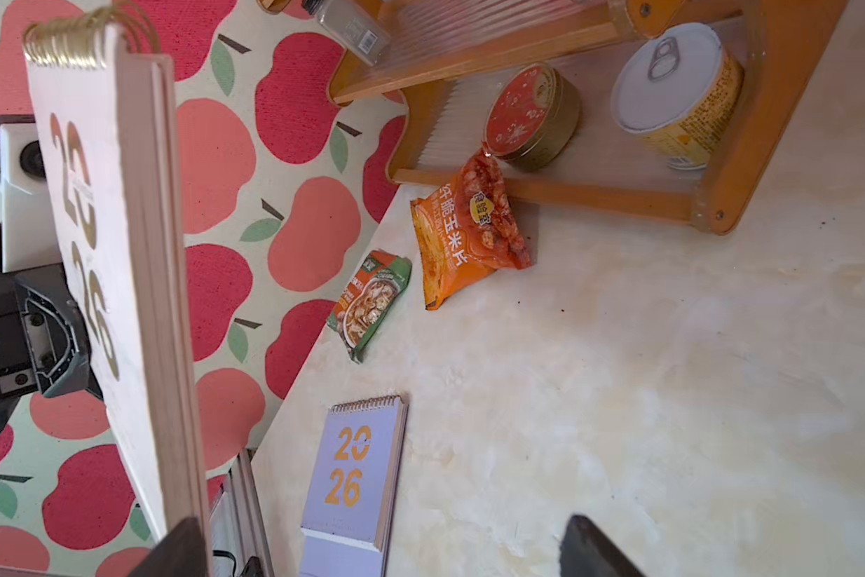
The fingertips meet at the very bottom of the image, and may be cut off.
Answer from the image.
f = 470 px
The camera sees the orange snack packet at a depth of 47.0 cm.
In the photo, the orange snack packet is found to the right of the gripper.
